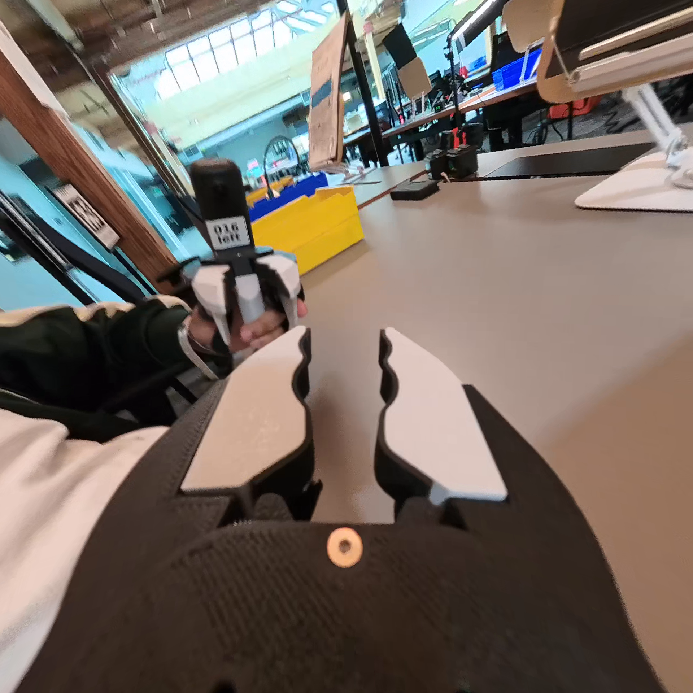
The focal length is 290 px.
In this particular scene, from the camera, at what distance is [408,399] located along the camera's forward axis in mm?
88

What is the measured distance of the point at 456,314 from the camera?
311 millimetres

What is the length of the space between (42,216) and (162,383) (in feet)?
19.62

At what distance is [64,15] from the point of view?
12.147 ft

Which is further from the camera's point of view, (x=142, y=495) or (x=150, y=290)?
(x=150, y=290)

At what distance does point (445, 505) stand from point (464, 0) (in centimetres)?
798.4

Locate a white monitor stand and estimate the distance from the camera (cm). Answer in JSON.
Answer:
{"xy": [637, 180], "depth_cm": 37.0}

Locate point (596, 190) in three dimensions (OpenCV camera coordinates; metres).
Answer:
(0.336, -0.210, 0.391)

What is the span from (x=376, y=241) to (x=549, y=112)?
449.2 cm

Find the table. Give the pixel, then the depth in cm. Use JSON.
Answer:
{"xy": [487, 300], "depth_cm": 30.9}

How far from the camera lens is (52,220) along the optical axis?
437.2 centimetres

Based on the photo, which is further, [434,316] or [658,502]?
[434,316]

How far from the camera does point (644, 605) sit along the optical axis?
121 mm

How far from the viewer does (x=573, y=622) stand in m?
0.04

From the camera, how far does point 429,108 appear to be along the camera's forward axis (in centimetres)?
270.2

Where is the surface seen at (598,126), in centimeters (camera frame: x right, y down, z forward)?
(239.3, -208.8, 276.4)

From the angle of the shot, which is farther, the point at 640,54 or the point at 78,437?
the point at 78,437

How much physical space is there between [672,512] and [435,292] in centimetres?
26.7

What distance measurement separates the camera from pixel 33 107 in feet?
4.16
